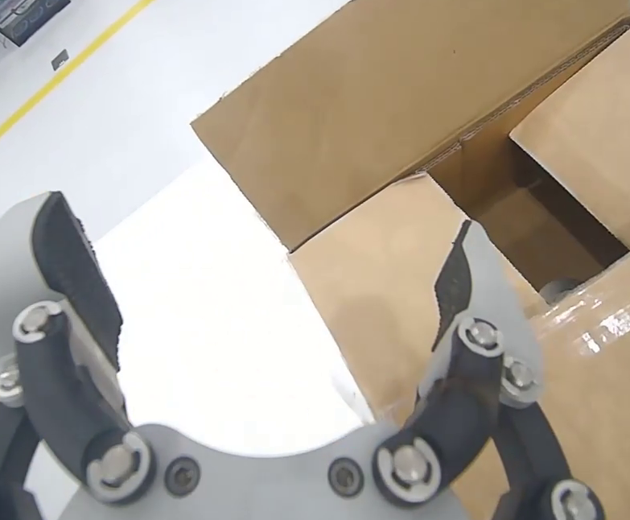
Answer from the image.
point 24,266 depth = 2.9 inches
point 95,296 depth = 3.8 inches
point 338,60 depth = 9.8 inches
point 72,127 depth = 64.4 inches
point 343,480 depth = 2.6 inches
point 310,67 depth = 9.8 inches
